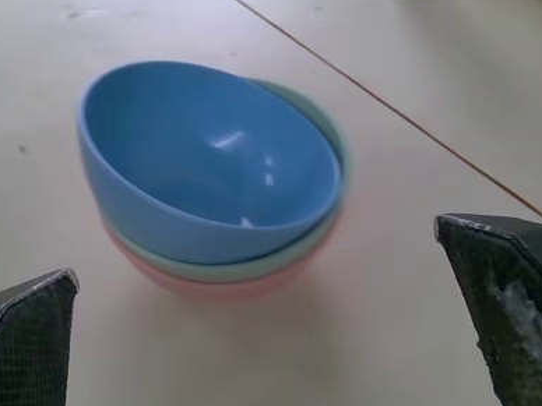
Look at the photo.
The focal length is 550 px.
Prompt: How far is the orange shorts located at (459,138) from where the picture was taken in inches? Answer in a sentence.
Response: I can't find the orange shorts in this picture.

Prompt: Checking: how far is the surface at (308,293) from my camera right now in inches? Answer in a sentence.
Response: The surface at (308,293) is at a depth of 11 inches.

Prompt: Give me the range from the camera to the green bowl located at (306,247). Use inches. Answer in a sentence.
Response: Looking through the camera, the green bowl located at (306,247) is about 9 inches away.

